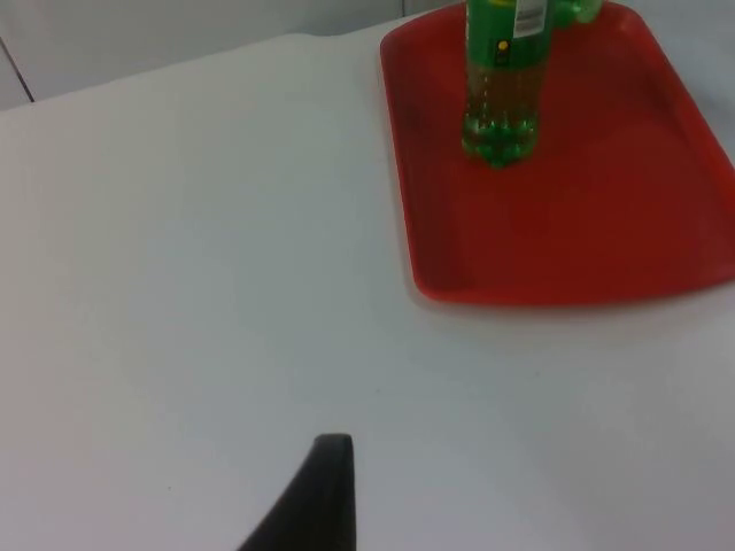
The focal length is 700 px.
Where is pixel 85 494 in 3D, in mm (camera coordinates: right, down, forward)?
(-170, 123, 423)

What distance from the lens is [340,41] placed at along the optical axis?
2.373ft

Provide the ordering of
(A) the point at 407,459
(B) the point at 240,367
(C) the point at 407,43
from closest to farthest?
1. (A) the point at 407,459
2. (B) the point at 240,367
3. (C) the point at 407,43

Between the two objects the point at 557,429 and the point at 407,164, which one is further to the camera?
the point at 407,164

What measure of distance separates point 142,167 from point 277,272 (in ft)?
0.597

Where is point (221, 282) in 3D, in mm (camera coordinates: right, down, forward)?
(-112, -4, 523)

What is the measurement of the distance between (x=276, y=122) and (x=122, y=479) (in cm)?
34.9

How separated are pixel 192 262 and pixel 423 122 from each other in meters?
0.239

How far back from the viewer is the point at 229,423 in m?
0.447

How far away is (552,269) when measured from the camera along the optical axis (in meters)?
0.509

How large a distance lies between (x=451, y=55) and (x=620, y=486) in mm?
447

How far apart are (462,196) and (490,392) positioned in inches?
7.07

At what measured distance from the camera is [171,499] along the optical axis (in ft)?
1.368

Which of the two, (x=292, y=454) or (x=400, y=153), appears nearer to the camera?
(x=292, y=454)

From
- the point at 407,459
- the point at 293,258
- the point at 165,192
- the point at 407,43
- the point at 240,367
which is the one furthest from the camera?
the point at 407,43

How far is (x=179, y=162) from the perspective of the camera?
61.7 centimetres

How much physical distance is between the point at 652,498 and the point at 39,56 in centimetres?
63.3

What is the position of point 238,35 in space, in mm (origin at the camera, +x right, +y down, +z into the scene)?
(-136, -258, 722)

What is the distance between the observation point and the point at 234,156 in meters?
0.616

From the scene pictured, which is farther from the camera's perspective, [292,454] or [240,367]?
[240,367]

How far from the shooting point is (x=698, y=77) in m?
0.649

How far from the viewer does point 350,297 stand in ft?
1.661

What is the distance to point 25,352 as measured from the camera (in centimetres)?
49.4
